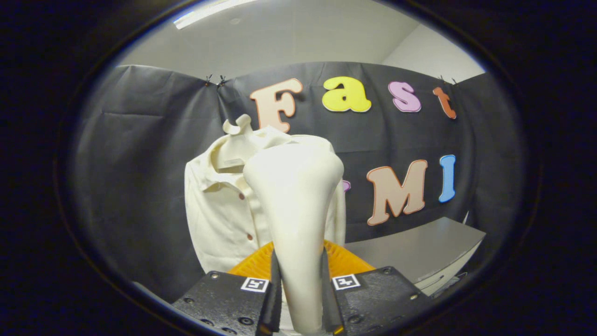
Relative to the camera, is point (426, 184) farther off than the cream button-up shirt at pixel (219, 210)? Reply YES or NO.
YES.

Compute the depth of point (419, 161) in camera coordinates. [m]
It's roughly 0.564 m from the lens.

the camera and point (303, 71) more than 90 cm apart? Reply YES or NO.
NO.

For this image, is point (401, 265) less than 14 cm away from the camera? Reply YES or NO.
NO.

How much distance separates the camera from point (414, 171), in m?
About 0.571 m from the camera.

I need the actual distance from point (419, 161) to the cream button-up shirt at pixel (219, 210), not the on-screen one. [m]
roughly 0.819 m

